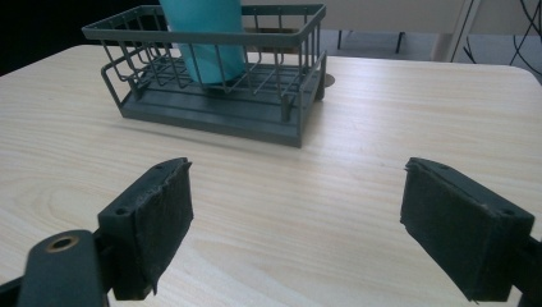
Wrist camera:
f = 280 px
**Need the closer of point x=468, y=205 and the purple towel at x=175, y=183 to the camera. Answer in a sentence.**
I don't see a purple towel.

**Find the basket. Give the pixel, then the depth in centimetres.**
x=217, y=101, 30.8 cm

**Camera distance of point x=246, y=197? Answer in a sentence.**
It's 22.8 cm away.

**Compared with the cup, is point x=206, y=109 closer to the camera? Yes or no?**
no

